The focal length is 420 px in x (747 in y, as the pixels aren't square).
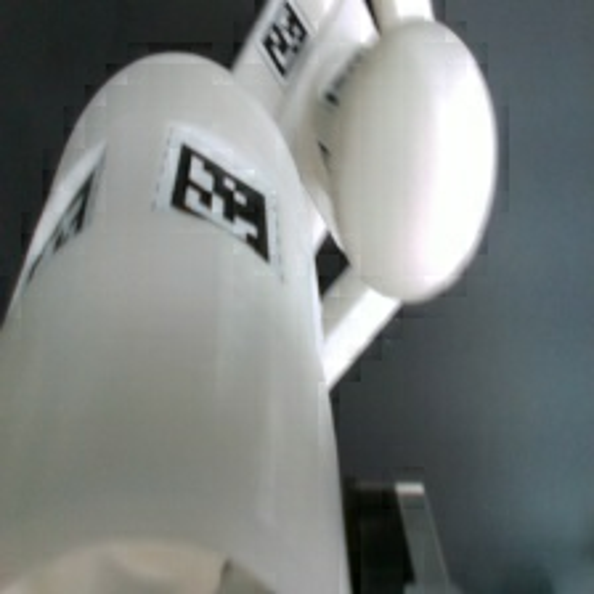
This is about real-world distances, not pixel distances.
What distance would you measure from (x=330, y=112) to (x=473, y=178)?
0.210ft

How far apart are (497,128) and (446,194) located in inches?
8.20

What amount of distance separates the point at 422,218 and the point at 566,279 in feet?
0.974

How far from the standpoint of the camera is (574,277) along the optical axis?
373mm

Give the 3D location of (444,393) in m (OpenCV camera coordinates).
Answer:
(0.120, 0.048, 0.354)

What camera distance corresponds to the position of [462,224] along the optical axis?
0.145 m

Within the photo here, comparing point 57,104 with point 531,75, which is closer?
point 57,104

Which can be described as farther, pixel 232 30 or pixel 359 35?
pixel 232 30

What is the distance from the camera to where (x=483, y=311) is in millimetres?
349

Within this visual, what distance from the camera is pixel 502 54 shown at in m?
0.305

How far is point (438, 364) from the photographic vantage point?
1.134ft

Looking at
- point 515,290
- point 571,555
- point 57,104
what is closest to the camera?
point 57,104

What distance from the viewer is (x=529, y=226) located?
1.133ft

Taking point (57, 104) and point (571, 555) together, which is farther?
point (571, 555)

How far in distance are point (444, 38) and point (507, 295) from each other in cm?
24.9

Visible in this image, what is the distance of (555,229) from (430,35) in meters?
0.272

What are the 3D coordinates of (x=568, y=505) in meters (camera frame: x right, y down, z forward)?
(0.277, 0.124, 0.434)

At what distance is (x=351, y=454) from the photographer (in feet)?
1.104

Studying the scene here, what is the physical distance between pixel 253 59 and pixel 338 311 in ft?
0.350

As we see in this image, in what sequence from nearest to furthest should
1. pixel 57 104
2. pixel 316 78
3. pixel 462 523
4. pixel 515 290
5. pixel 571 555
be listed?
pixel 316 78, pixel 57 104, pixel 515 290, pixel 462 523, pixel 571 555

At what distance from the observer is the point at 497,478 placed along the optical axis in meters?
0.394

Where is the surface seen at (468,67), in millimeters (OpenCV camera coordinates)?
(56, -42, 141)

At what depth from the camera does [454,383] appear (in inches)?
13.97
